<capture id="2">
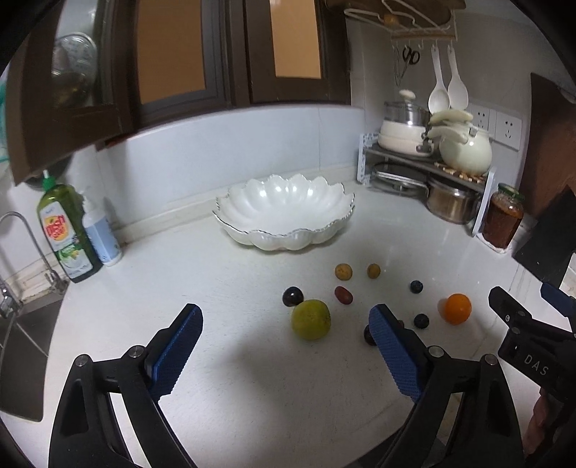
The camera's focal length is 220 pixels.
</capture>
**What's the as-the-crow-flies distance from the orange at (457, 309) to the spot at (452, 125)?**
roughly 43.9 cm

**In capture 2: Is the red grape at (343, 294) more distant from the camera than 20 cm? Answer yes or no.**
yes

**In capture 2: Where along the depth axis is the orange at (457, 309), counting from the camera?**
roughly 22.4 cm

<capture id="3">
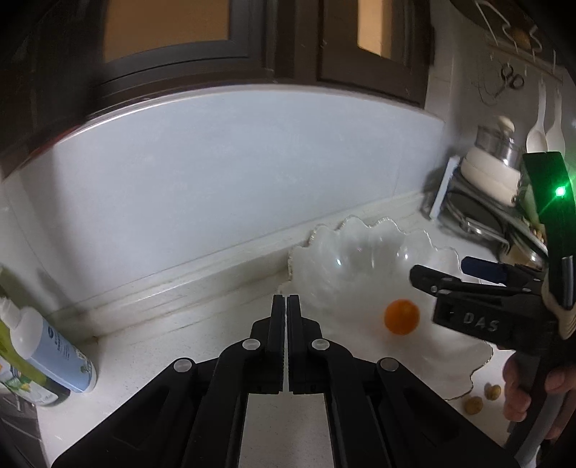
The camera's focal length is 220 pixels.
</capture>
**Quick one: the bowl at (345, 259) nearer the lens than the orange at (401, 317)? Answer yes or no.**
no

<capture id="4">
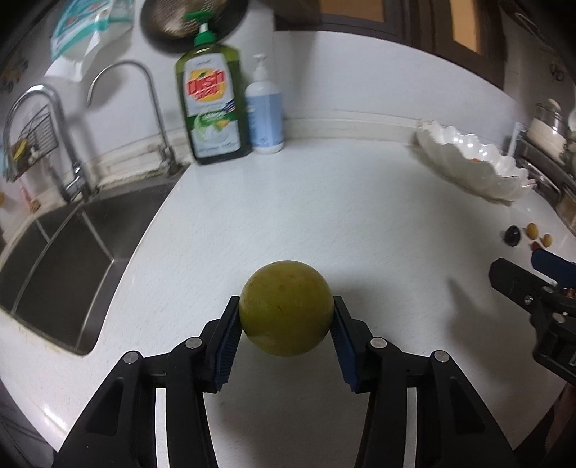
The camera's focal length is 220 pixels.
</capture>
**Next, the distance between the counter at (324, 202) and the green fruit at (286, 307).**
roughly 18.7 cm

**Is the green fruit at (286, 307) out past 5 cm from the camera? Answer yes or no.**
yes

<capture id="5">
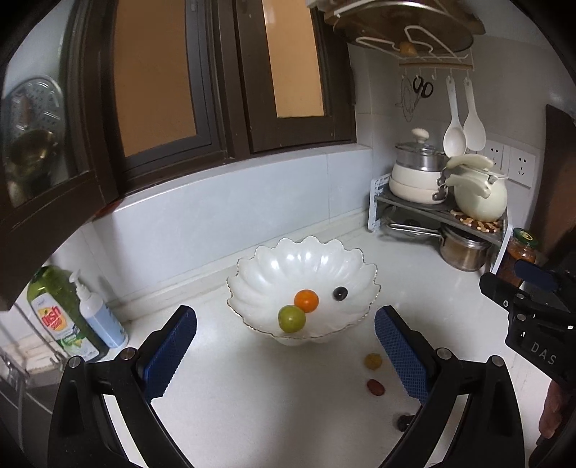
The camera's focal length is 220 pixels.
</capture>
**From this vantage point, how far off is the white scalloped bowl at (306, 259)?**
roughly 50.9 cm

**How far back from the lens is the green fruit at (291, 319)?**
roughly 34.7 cm

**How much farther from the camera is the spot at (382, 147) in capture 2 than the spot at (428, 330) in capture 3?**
31.4 cm

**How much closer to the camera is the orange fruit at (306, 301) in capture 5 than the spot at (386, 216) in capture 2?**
10.4 cm

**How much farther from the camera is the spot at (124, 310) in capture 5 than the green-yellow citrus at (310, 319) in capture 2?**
16.1 cm

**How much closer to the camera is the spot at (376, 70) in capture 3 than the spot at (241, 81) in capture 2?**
17.9 cm

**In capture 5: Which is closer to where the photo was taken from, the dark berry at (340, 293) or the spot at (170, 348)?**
the spot at (170, 348)

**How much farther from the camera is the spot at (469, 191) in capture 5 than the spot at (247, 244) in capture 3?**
7.4 cm

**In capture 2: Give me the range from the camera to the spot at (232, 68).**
roughly 43.7 cm

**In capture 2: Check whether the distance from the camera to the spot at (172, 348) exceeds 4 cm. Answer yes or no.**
yes

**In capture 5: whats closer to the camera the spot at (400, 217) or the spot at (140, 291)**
the spot at (140, 291)

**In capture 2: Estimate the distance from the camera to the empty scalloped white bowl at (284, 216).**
roughly 50.3 cm

